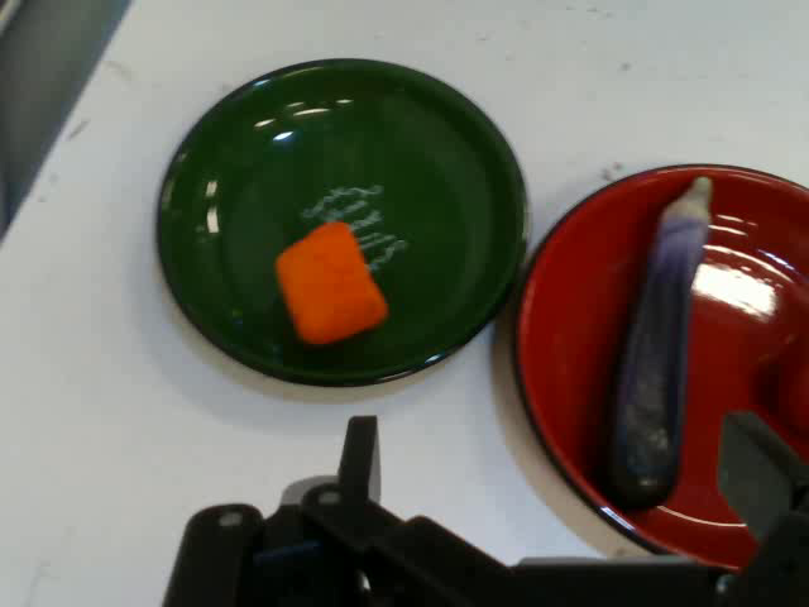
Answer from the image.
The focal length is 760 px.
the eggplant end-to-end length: 18.6 cm
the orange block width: 5.0 cm
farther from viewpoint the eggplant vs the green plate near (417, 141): the green plate
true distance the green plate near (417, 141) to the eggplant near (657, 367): 21.4 cm
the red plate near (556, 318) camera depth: 46.1 cm
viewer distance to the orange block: 41.9 cm
